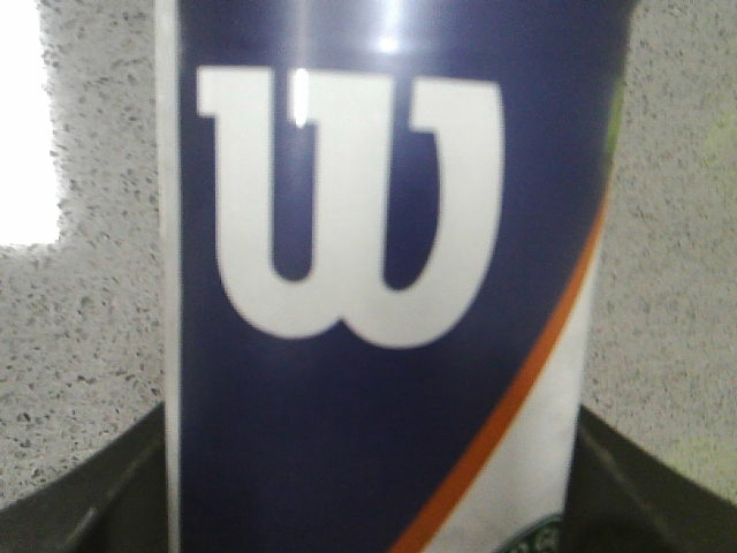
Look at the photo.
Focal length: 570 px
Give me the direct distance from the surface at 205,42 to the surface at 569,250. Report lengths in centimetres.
4.8
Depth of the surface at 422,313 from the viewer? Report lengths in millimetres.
64
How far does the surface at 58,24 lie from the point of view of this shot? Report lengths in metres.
0.190
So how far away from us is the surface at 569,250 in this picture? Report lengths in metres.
0.068
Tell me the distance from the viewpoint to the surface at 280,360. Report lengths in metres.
0.064
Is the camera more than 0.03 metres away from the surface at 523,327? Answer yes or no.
yes
